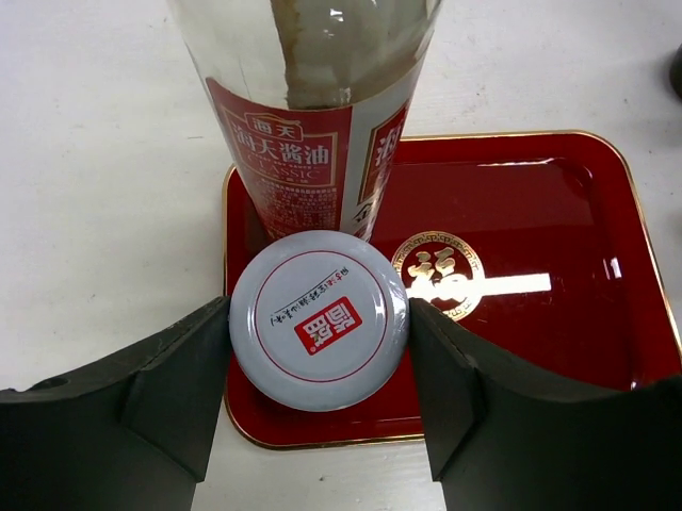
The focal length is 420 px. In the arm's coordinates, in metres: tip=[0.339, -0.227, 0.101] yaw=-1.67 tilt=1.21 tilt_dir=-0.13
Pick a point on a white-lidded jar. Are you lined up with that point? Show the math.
White-lidded jar: pixel (318, 308)
Going straight down, the gripper lands at: (319, 307)
Gap right in the image ≈ -0.001 m
Gap up in the image ≈ -0.003 m
Image right, in the arm's axes = (cos(yaw), sin(yaw)) = (cos(-1.67), sin(-1.67)) = (-0.099, -0.995)
Image up, in the arm's axes = (-sin(yaw), cos(yaw)) = (0.995, -0.099)
Move = gap right · image right + gap up · image up = -0.001 · (-0.099, -0.995) + (-0.003) · (0.995, -0.099) = (-0.003, 0.001) m
New position = tip + move = (0.339, -0.227) + (-0.003, 0.001) = (0.336, -0.226) m
Distance to move = √((-0.003)² + 0.001²) = 0.003 m
Lined up (within 0.02 m)? 0.003 < 0.02, so yes
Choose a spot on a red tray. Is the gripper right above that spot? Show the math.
Red tray: pixel (529, 217)
Going straight down, the gripper lands at: (319, 307)
Gap right in the image ≈ 0.130 m
Gap up in the image ≈ 0.074 m
Image right, in the arm's axes = (cos(yaw), sin(yaw)) = (cos(-1.67), sin(-1.67)) = (-0.099, -0.995)
Image up, in the arm's axes = (-sin(yaw), cos(yaw)) = (0.995, -0.099)
Move = gap right · image right + gap up · image up = 0.130 · (-0.099, -0.995) + 0.074 · (0.995, -0.099) = (0.061, -0.137) m
New position = tip + move = (0.339, -0.227) + (0.061, -0.137) = (0.400, -0.364) m
Distance to move = √(0.061² + (-0.137)²) = 0.150 m
Lined up (within 0.02 m)? 0.150 ≥ 0.02, so no
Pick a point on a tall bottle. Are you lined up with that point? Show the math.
Tall bottle: pixel (309, 80)
Going straight down, the gripper lands at: (319, 307)
Gap right in the image ≈ -0.004 m
Gap up in the image ≈ 0.033 m
Image right, in the arm's axes = (cos(yaw), sin(yaw)) = (cos(-1.67), sin(-1.67)) = (-0.099, -0.995)
Image up, in the arm's axes = (-sin(yaw), cos(yaw)) = (0.995, -0.099)
Move = gap right · image right + gap up · image up = -0.004 · (-0.099, -0.995) + 0.033 · (0.995, -0.099) = (0.033, 0.001) m
New position = tip + move = (0.339, -0.227) + (0.033, 0.001) = (0.372, -0.226) m
Distance to move = √(0.033² + 0.001²) = 0.033 m
Lined up (within 0.02 m)? 0.033 ≥ 0.02, so no
